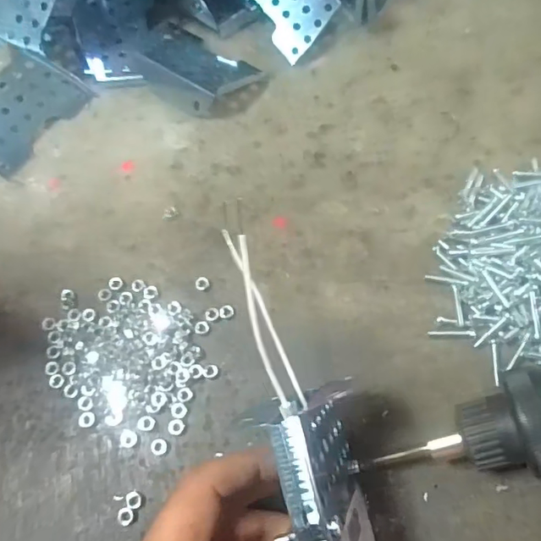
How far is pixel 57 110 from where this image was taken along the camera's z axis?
319 mm

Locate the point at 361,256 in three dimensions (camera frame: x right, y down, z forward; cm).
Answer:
(4.8, -0.7, 26.9)

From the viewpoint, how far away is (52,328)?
0.266 m

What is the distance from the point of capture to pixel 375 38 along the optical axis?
0.322 m

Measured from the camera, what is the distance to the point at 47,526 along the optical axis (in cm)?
23.2

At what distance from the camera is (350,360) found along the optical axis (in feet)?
0.804

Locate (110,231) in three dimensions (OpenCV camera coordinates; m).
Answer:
(-0.088, -0.021, 0.293)

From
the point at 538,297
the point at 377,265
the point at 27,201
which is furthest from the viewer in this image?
the point at 27,201

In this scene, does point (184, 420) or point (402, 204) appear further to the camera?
point (402, 204)

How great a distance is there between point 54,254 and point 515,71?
28.6cm

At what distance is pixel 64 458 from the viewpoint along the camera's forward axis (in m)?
0.243

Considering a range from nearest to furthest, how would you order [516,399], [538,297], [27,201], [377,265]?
[516,399], [538,297], [377,265], [27,201]

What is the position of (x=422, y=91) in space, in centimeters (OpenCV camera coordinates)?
(9.0, -10.6, 30.4)

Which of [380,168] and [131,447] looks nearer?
[131,447]

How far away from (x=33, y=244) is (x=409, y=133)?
21.8cm

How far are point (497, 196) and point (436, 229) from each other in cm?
3.6

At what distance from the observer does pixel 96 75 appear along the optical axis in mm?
321

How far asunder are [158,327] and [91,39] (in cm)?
19.0

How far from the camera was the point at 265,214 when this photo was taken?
0.282 m

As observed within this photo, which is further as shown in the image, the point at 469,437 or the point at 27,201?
the point at 27,201

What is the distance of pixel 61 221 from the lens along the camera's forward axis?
29.3 cm

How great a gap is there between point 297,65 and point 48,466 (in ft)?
0.845

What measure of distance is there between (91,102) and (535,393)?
0.950 feet
